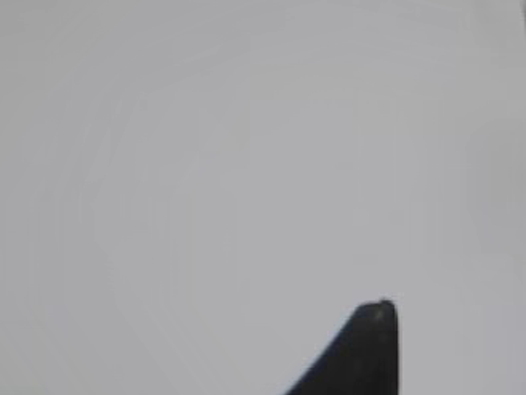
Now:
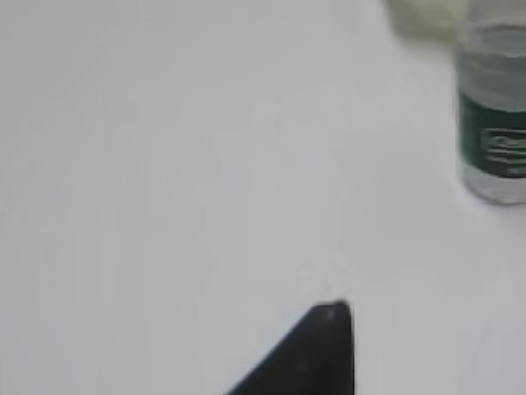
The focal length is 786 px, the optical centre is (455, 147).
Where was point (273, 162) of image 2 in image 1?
[393, 129]
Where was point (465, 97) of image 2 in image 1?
out of view
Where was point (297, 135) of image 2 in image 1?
[420, 107]
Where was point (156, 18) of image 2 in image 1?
out of view
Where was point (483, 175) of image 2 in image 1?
out of view
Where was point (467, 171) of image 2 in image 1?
out of view
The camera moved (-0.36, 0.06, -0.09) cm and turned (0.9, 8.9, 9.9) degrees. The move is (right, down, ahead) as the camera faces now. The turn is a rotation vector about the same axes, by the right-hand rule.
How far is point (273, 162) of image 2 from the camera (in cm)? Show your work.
In image 1: (393, 129)
Lens distortion: small
With the camera's turn undone = (393, 129) rotated by (-0.9, -8.9, -9.9) degrees = (267, 163)
Disparity in x = 267 - 273 = -6 px, too small to triangulate
Estimated depth: about 46.5 cm
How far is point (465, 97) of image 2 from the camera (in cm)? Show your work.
In image 1: out of view, so can't triangulate
Estimated depth: about 39.9 cm
